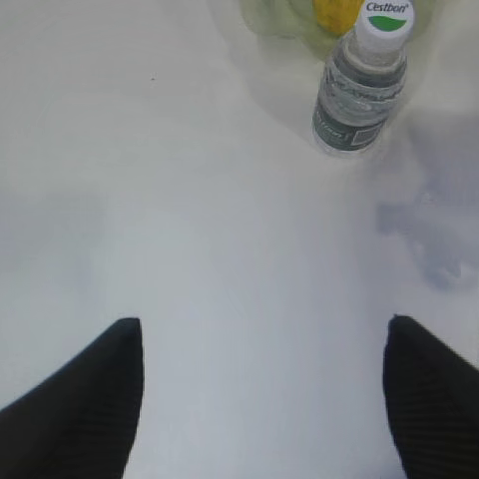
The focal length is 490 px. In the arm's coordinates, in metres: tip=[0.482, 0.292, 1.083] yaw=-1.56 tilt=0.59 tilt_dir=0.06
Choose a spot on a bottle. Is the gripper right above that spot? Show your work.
Bottle: pixel (365, 67)
Going straight down, the gripper lands at: (269, 338)
Error right in the image ≈ 0.062 m
Error up in the image ≈ 0.173 m
Image right, in the arm's axes = (cos(yaw), sin(yaw)) = (cos(-1.56), sin(-1.56)) = (0.011, -1.000)
Image up, in the arm's axes = (-sin(yaw), cos(yaw)) = (1.000, 0.011)
Move = error right × image right + error up × image up = 0.062 × (0.011, -1.000) + 0.173 × (1.000, 0.011) = (0.174, -0.060) m
Target = tip + move = (0.482, 0.292) + (0.174, -0.060) = (0.656, 0.232) m
Distance to move = √(0.174² + (-0.060)²) = 0.184 m
Lined up (within 0.02 m)? 0.184 ≥ 0.02, so no
